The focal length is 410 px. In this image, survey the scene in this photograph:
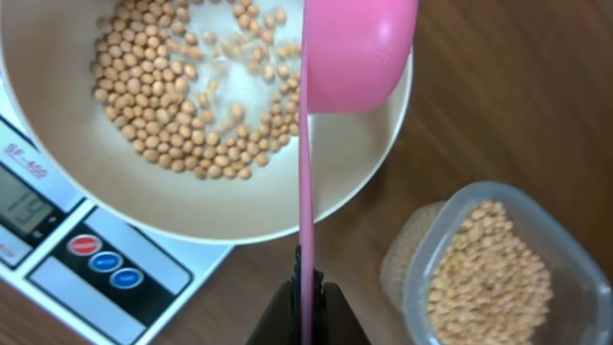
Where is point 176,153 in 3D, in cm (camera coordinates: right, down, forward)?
(-6.7, -1.0, 21.2)

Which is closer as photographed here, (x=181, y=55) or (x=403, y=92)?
(x=403, y=92)

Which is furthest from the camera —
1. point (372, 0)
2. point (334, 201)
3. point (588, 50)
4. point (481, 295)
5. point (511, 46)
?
point (588, 50)

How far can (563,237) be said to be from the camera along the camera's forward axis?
27.1cm

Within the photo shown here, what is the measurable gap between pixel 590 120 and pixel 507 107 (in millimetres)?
107

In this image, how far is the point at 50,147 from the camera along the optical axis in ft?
0.48

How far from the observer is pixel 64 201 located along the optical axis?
21.7cm

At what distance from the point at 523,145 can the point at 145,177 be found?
31.3 cm

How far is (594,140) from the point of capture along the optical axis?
1.288 feet

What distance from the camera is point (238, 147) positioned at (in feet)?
0.74

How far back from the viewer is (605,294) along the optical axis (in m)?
0.28

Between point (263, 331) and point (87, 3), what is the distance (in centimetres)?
18.2

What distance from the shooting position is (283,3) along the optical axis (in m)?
0.23

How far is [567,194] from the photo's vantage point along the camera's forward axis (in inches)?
14.92

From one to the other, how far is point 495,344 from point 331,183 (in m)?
0.19

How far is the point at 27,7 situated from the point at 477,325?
1.002 feet

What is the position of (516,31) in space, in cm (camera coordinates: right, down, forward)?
(18.8, -12.6, 35.9)

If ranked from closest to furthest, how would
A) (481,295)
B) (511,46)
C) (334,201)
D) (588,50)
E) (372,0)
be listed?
(372,0)
(334,201)
(481,295)
(511,46)
(588,50)

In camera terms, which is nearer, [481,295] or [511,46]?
[481,295]

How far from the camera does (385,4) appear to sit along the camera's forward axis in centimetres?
10.7

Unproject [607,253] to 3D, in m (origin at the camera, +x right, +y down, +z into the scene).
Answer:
(0.290, 0.078, 0.397)

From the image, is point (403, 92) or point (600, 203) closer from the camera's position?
point (403, 92)

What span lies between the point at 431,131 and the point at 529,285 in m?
0.13
